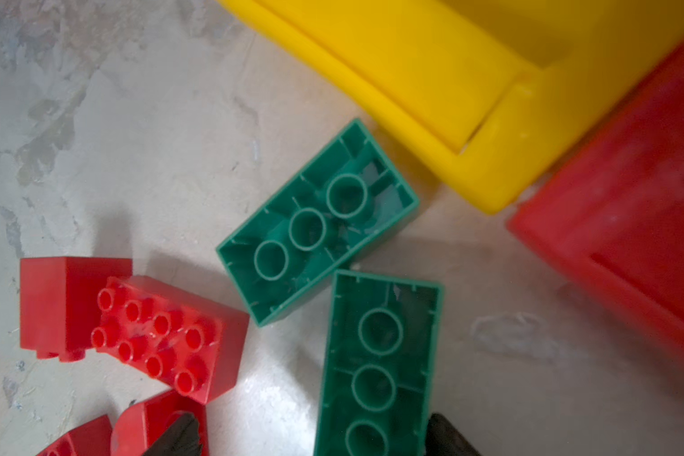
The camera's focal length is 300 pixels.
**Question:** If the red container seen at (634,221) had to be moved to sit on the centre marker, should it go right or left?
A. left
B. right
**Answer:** A

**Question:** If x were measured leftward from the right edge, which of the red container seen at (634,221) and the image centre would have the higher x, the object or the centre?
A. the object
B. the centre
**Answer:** B

